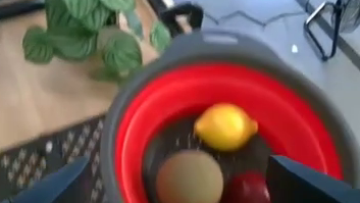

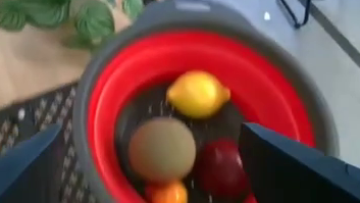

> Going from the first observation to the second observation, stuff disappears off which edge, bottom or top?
top
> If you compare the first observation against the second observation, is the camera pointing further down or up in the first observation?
up
